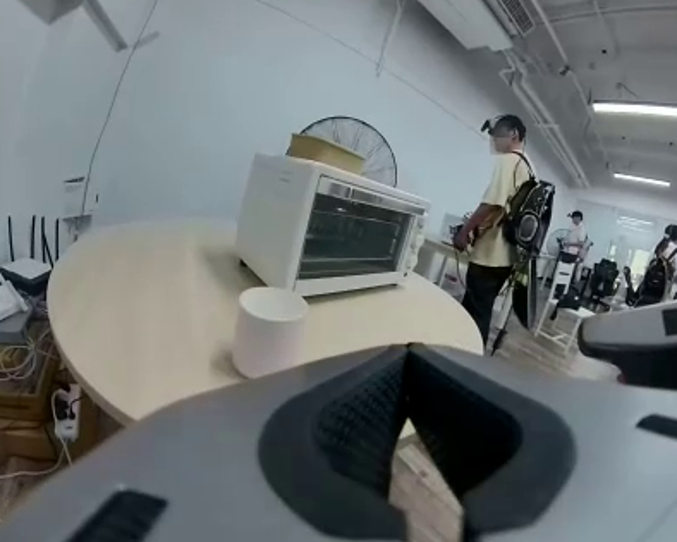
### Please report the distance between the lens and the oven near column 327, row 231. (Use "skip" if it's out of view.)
51 cm

